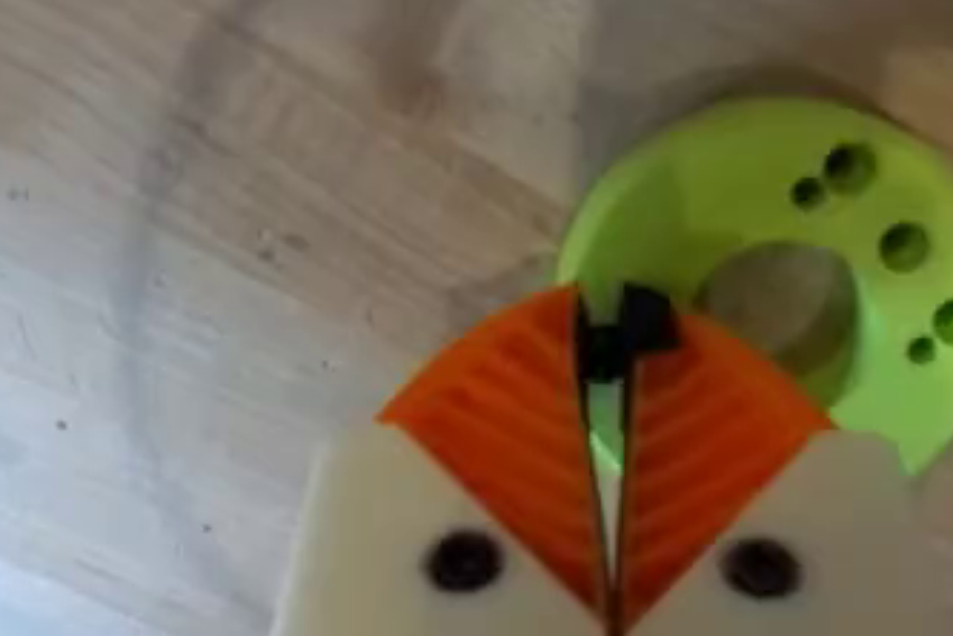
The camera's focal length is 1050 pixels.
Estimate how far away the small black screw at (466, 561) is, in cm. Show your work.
True size ≈ 1.0 cm
Opposite edges: (427, 561), (502, 561)
Size in pixels = 502 - 427 = 75 px
Distance = focal length * true size / size in pixels = 1050 * 1.0 / 75 = 14.0 cm
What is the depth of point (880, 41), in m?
0.207
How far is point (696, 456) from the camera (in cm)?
16.6
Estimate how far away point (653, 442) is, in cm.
17.0
